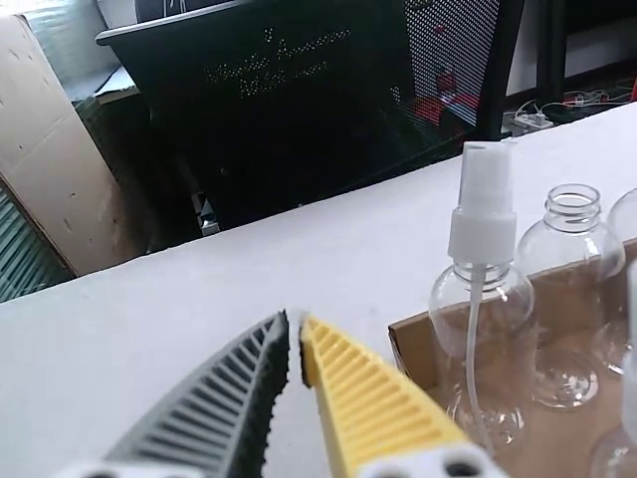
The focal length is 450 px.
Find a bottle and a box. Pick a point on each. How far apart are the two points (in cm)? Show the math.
Bottle: at (481, 303), depth ≈ 17.6 cm
Box: at (56, 176), depth ≈ 112.1 cm
Offset across the image ≈ 74.1 cm
Depth offset = 112.1 - 17.6 = 94.5 cm
Straight-line distance = √(offset across the image² + depth offset²) = √(74.1² + 94.5²) = 120.1 cm
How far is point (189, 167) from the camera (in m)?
0.64
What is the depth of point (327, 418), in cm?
10.2
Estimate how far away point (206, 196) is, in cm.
68.3
